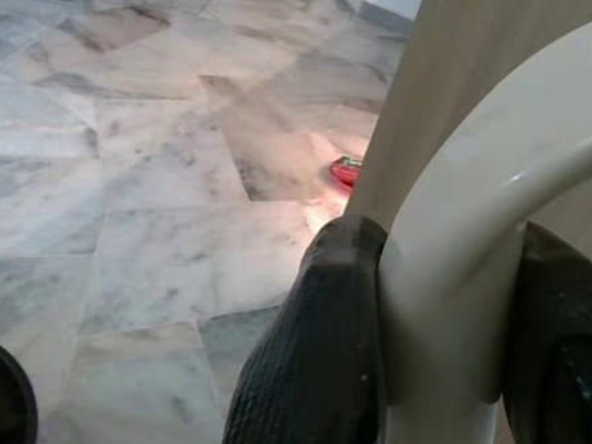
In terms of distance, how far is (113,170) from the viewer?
4.181 ft

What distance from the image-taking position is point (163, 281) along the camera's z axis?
105.7 cm

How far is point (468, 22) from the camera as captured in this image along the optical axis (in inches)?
18.02

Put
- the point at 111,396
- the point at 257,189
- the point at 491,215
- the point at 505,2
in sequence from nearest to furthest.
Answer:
the point at 491,215 → the point at 505,2 → the point at 111,396 → the point at 257,189

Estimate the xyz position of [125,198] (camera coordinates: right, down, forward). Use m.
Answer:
(-0.361, -0.050, 1.210)

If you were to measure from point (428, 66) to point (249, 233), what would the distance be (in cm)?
77.1

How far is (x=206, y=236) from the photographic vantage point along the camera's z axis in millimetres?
1176

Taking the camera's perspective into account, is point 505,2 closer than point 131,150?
Yes

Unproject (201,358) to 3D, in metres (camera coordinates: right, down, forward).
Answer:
(-0.160, 0.234, 0.952)

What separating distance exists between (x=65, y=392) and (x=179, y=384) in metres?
0.168

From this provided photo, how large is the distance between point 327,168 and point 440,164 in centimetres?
140.4

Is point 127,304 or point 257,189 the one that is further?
point 257,189

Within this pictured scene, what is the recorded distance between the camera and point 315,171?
1.446 meters

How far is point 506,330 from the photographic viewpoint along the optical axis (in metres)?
0.073

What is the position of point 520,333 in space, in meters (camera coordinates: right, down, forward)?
(0.029, 0.015, 0.069)

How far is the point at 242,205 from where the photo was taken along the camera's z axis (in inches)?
50.32

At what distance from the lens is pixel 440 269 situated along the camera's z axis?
0.065 m

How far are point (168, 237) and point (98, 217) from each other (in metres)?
0.144

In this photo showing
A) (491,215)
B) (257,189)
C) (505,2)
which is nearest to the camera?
(491,215)

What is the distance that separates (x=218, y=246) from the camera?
1.159 meters

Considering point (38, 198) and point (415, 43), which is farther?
point (38, 198)
